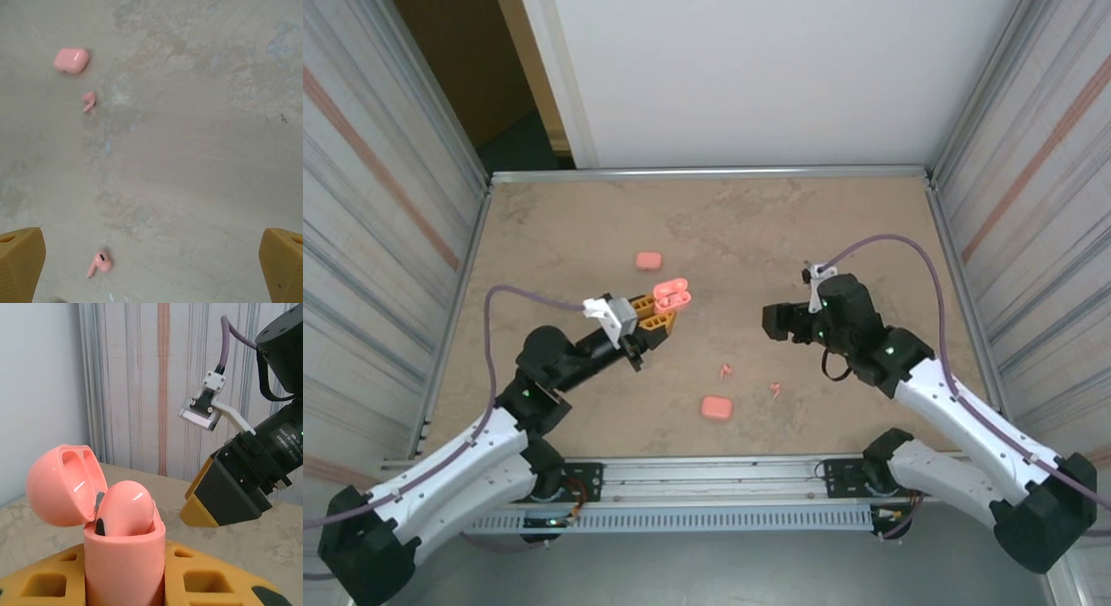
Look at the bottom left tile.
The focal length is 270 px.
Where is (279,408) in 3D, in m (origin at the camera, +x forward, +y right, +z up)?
(0.690, 0.304, 0.111)

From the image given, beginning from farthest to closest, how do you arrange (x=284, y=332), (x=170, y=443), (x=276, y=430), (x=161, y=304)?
(x=170, y=443), (x=161, y=304), (x=276, y=430), (x=284, y=332)

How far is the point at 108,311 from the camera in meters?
0.807

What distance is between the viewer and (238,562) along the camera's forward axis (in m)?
0.487

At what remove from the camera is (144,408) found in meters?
0.857

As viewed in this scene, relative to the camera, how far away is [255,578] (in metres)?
0.067

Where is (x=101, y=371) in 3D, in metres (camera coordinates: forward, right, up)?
(0.885, -0.166, 0.274)

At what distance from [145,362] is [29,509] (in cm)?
52.2

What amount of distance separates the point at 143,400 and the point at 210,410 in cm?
58.4

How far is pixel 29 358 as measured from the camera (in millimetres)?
738

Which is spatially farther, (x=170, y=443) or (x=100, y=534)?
(x=170, y=443)

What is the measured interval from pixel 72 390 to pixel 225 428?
51.2 centimetres

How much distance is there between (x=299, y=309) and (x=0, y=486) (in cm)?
76.4

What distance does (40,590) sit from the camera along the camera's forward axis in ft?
0.220

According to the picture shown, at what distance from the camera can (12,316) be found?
668 millimetres

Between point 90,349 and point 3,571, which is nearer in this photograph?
point 3,571

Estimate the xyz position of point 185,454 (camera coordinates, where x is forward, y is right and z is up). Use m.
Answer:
(0.838, 0.101, 0.000)

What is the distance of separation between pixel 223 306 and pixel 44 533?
0.666 metres

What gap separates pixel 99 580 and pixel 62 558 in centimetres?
1.8

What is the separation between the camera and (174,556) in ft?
0.253

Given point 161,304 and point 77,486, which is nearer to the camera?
point 77,486

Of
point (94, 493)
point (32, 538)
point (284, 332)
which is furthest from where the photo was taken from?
point (32, 538)

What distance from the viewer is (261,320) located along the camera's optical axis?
64.9 centimetres
